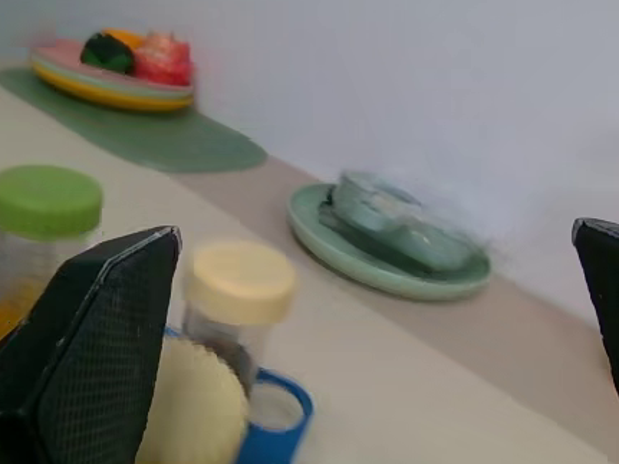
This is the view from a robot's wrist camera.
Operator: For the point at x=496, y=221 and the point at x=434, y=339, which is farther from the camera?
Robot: the point at x=496, y=221
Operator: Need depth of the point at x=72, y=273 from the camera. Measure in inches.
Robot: 2.9 in
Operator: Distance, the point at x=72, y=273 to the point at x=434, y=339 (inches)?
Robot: 14.1 in
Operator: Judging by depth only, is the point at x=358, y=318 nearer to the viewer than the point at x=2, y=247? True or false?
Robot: false
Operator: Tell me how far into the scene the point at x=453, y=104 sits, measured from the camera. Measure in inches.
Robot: 21.7 in
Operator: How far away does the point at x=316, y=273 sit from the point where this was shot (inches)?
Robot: 17.5 in
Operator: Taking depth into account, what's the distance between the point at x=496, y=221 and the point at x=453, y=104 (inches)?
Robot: 4.8 in
